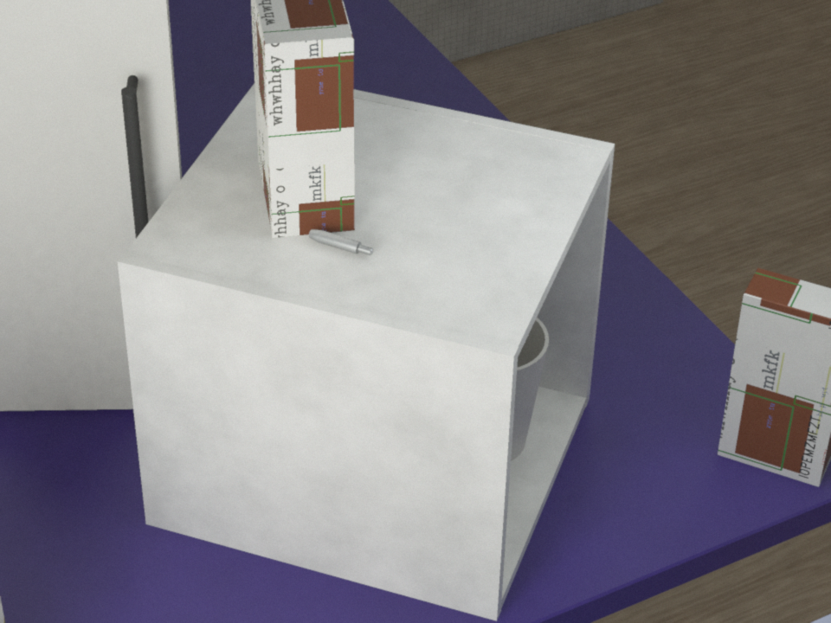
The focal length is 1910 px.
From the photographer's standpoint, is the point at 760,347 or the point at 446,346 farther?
the point at 760,347

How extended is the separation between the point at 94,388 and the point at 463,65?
2264 mm

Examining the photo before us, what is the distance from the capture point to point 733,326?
3.168 m

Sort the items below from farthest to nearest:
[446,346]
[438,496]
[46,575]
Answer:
[46,575] → [438,496] → [446,346]

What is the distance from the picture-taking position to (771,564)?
2761 mm

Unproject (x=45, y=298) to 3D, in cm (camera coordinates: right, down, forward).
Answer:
(-29.8, -1.1, 153.7)

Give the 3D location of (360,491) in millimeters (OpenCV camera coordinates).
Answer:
(-41, 133, 1411)

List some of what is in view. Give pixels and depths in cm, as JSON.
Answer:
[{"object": "plug", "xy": [339, 242], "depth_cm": 135.8}]

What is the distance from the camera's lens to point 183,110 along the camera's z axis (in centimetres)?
197.0

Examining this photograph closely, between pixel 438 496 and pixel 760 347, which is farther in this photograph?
pixel 760 347

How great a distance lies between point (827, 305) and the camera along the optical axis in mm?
1469

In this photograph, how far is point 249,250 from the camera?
4.467 feet

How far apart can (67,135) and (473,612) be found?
47.4 cm

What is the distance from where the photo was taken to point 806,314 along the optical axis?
146.4 cm

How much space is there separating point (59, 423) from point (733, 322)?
1.776m

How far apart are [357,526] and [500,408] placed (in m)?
0.188

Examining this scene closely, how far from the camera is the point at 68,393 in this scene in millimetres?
1605

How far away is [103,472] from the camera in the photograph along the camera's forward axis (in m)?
1.565
